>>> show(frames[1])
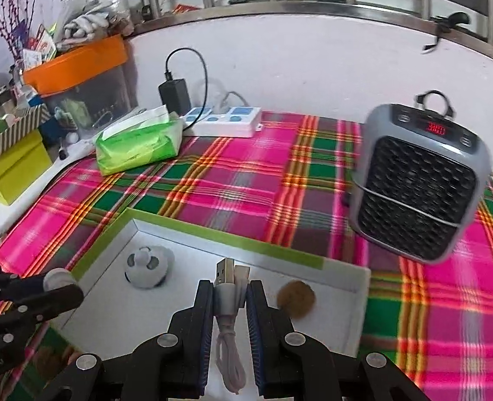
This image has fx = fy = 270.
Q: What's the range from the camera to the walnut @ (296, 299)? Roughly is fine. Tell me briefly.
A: 7 inches, roughly.
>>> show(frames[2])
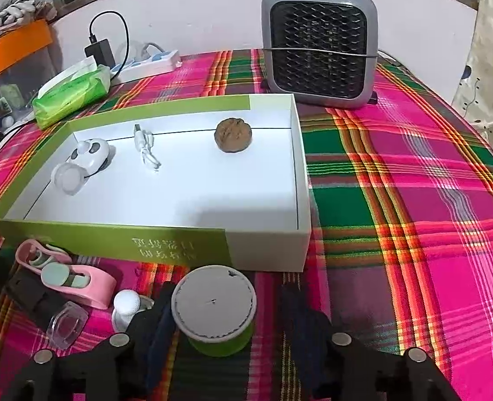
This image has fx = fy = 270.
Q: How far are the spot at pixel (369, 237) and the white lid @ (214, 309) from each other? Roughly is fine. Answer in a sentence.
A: That's roughly 4 inches.
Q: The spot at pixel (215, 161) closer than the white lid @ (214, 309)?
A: no
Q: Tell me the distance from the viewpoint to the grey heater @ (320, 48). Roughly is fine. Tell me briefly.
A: Roughly 9 inches from the viewpoint.
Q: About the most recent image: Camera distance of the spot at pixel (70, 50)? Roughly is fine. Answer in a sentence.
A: That's 20 inches.
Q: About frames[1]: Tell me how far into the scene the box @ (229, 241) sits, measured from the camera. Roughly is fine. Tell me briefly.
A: Depth: 9 inches.
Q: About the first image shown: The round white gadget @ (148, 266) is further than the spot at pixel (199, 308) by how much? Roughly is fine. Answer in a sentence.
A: The round white gadget @ (148, 266) is 5 inches farther back.
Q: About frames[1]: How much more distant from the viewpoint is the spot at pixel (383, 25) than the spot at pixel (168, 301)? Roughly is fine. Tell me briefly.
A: by 5 inches
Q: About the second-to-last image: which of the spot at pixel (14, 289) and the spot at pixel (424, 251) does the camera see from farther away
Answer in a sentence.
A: The farther one is the spot at pixel (424, 251).
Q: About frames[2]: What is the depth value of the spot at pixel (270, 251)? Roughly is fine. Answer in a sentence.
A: It's 5 inches away.
